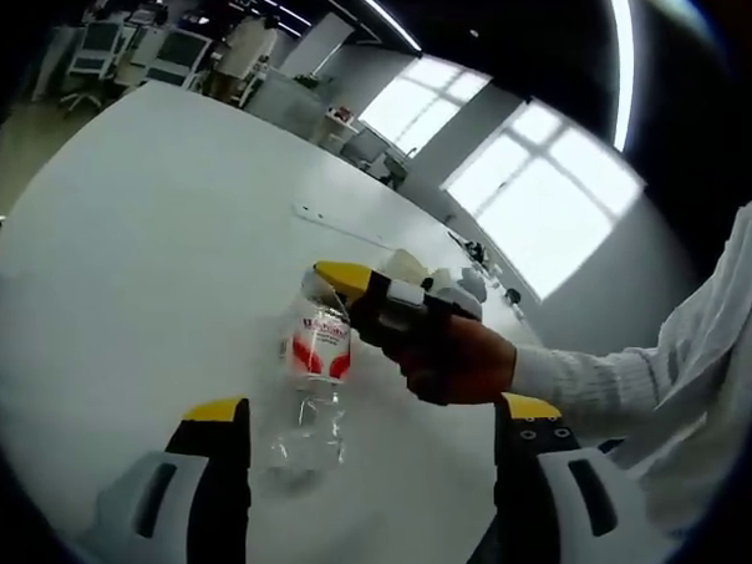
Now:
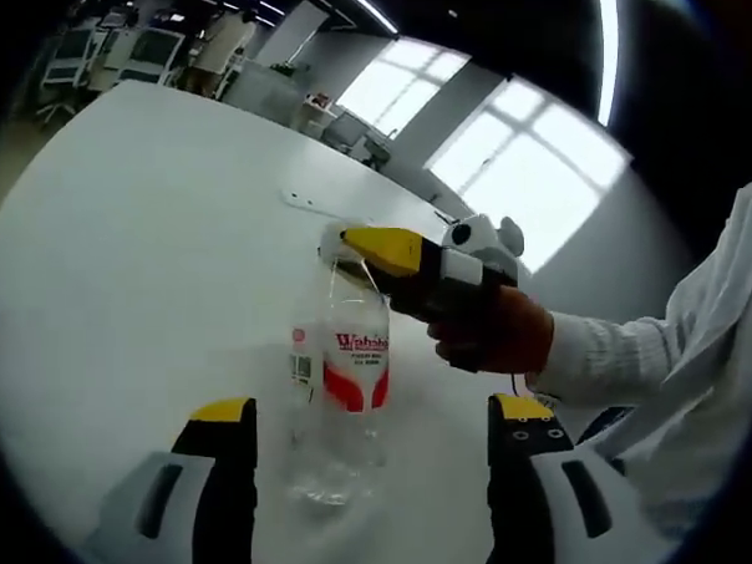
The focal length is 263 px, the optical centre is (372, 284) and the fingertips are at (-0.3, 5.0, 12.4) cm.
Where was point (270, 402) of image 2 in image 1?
[261, 399]
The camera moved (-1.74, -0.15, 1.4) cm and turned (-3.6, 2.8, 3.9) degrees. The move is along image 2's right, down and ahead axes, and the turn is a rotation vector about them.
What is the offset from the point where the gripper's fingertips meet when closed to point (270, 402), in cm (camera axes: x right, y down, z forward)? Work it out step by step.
Same point in image 1: (261, 399)
Lens distortion: too large to triangulate
Estimated depth: about 17.2 cm
Right of the camera: about -7.6 cm
Down from the camera: about 8.8 cm
From the fingertips = (right, down, depth) - fingertips = (-7.6, 8.8, 17.2) - (-0.3, 5.0, 12.4) = (-7.3, 3.8, 4.8) cm
Would the fingertips close on that exact spot? no
